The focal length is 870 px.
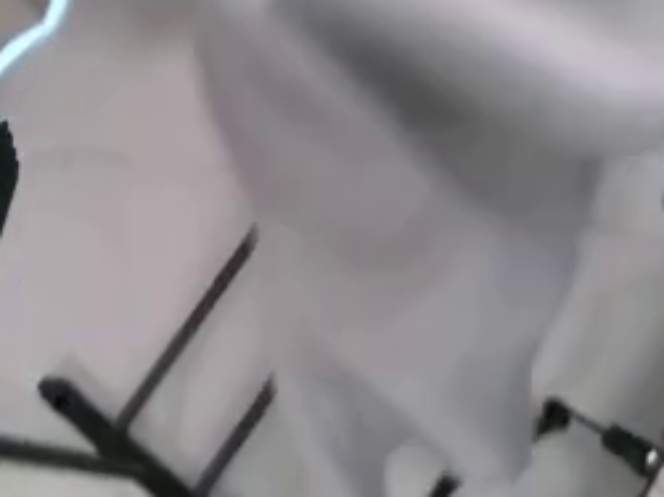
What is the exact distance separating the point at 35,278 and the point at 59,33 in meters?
0.43

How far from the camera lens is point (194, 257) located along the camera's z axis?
1197mm

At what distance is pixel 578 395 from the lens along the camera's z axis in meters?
1.02

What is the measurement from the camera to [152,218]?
1.23 m

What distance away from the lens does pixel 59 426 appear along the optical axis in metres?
1.16

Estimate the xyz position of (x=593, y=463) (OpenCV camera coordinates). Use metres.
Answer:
(0.287, 0.237, 0.996)

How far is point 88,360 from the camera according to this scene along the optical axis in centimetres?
118.4

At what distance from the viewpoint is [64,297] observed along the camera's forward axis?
122.5cm

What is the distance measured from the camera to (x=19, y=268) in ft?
4.14

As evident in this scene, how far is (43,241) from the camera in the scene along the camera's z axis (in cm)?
126.8

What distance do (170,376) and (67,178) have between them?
1.203 ft

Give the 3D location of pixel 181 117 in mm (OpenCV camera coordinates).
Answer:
(-229, -198, 1283)

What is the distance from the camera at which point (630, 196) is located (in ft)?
3.54

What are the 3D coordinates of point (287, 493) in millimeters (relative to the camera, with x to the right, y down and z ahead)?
(-56, 294, 1066)

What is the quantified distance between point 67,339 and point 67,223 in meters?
0.18
